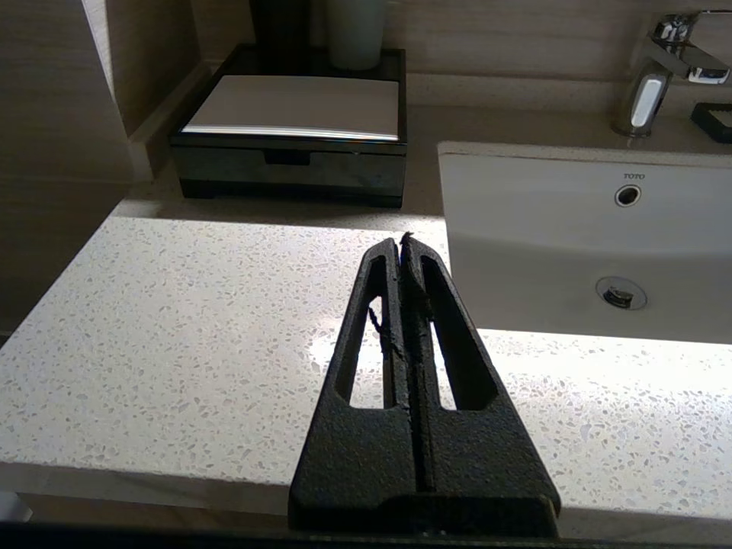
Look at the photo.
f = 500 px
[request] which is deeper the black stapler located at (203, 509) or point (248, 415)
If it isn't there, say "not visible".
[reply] not visible
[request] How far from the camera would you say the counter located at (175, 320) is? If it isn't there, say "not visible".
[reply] Approx. 361mm.
